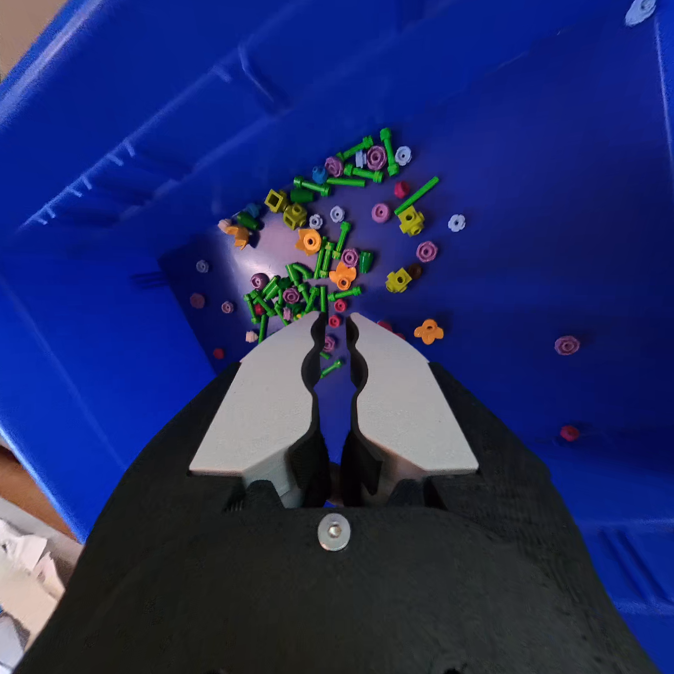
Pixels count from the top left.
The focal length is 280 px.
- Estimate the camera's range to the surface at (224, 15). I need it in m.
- Around 0.064 m.
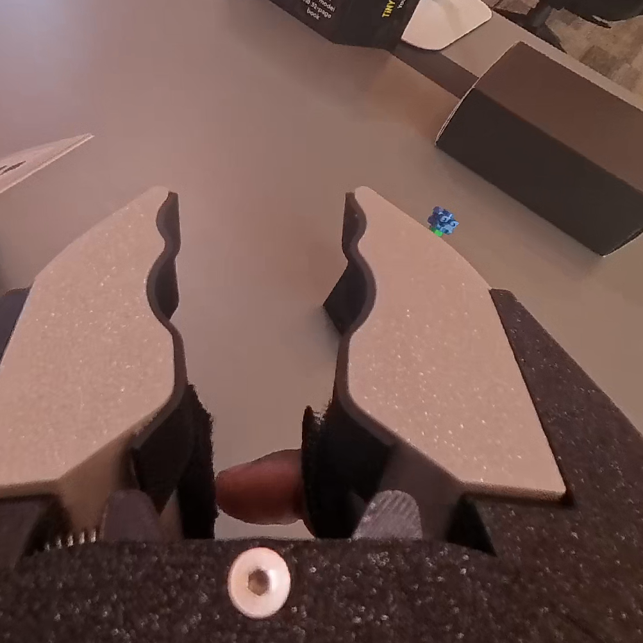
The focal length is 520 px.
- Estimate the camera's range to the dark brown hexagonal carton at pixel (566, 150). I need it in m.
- Around 0.288 m.
